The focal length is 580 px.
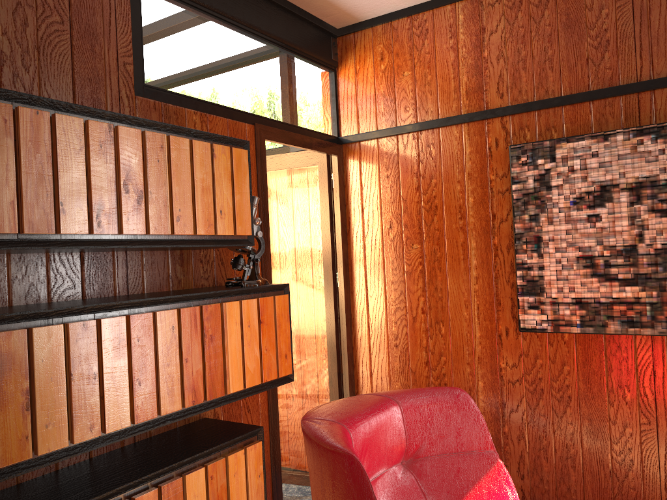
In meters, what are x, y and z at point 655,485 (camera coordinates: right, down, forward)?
(1.36, 0.99, 2.44)

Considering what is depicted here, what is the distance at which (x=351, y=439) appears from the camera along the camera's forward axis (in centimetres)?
118

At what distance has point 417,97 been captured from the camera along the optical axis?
2998 millimetres

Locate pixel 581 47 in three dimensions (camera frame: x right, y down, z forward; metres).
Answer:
(1.10, -0.90, 2.57)

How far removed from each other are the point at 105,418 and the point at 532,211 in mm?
1955

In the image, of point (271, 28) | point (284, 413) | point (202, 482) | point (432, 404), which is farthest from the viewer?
point (284, 413)

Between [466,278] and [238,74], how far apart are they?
4.79 feet

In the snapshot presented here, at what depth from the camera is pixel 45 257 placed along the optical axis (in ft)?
5.81

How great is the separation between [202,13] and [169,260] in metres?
1.05

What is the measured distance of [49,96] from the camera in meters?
1.81

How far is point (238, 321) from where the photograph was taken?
201 centimetres

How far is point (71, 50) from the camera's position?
188 centimetres

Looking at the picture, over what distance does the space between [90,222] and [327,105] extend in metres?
1.89

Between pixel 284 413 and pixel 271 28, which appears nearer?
pixel 271 28

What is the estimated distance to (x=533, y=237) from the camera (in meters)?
2.64

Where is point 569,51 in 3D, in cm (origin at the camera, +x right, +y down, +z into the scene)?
(106, -89, 259)

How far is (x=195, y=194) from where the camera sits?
1.87m

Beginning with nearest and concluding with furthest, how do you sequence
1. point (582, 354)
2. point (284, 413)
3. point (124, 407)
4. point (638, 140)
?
point (124, 407) → point (638, 140) → point (582, 354) → point (284, 413)

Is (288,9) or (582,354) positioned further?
(288,9)

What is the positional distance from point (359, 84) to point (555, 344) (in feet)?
5.55

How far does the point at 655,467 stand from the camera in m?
2.44

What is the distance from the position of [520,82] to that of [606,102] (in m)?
0.40

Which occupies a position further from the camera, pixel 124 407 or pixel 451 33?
pixel 451 33
